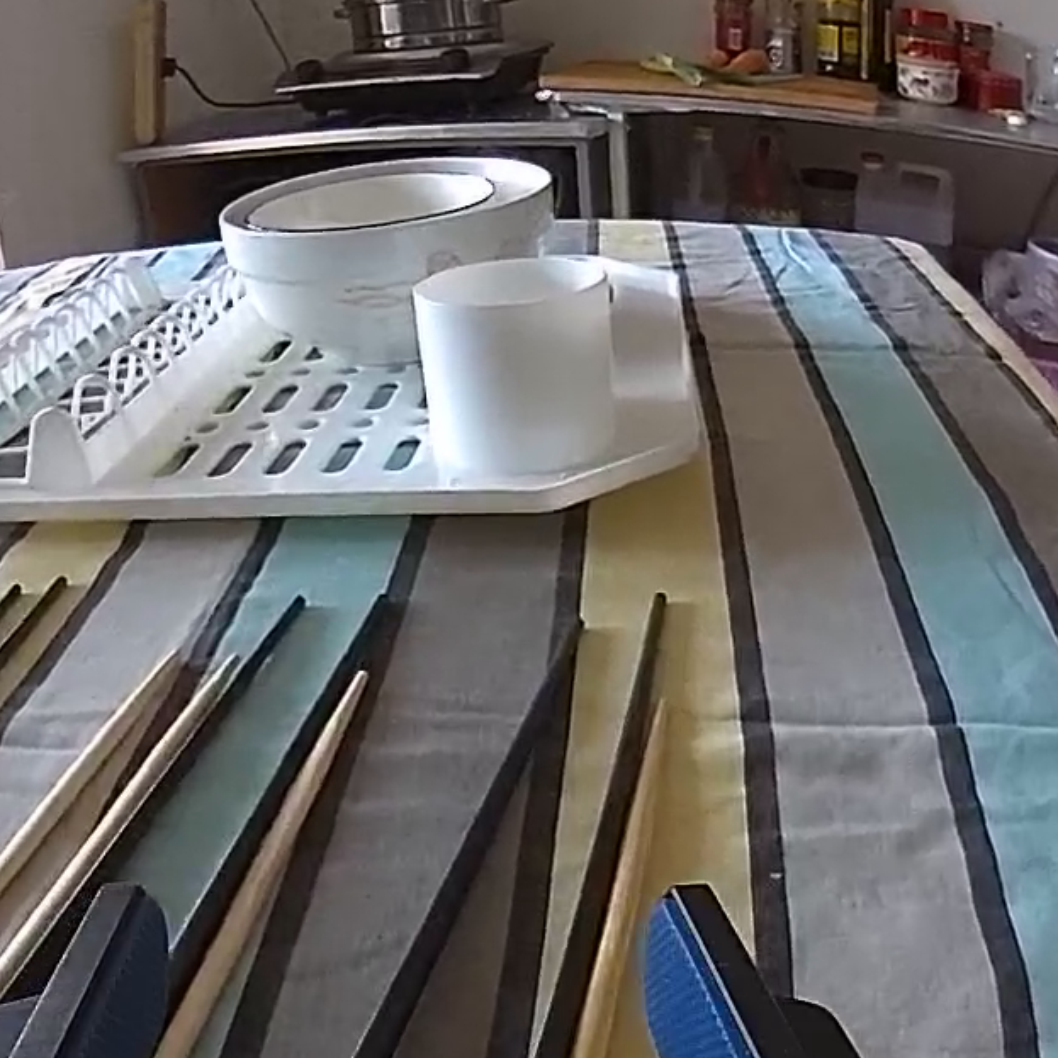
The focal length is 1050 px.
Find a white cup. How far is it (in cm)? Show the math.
Position in the image: (512, 338)
Endpoints: (424, 373), (612, 362)
Apparent size = √((612 − 424)² + (373 − 362)²) = 188 px
True size ≈ 6.3 cm
Distance from the camera = focal length × true size ÷ apparent size = 1050 × 6.3 ÷ 188 = 35.2 cm
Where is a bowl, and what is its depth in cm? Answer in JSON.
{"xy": [333, 255], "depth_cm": 40.1}
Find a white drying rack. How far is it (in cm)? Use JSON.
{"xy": [135, 399], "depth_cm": 41.6}
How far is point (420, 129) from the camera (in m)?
1.232
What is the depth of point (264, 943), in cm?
21.2
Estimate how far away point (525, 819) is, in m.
0.236
